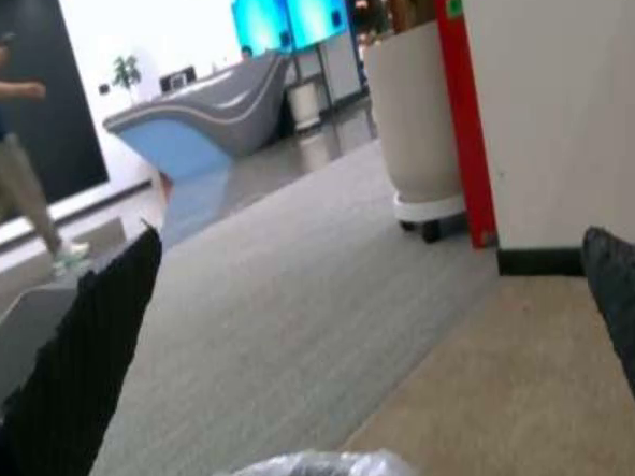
Prompt: please estimate depth for pixel [186, 293]
Response: 201 cm

Prompt: Looking at this photo, is pixel [325, 319] farther from the camera than pixel [553, 256]? (Y/N)
Response: Y

Prompt: For this image, determine the depth of pixel [430, 402].
Response: 89 cm

Prompt: Which of the two, pixel [33, 1] or pixel [545, 124], is further from the camera?
Response: pixel [33, 1]

Prompt: Please report the distance between the lens and pixel [342, 334].
Response: 123 cm

Prompt: Next, the distance between pixel [430, 402] and pixel [545, 124].
Response: 51 cm

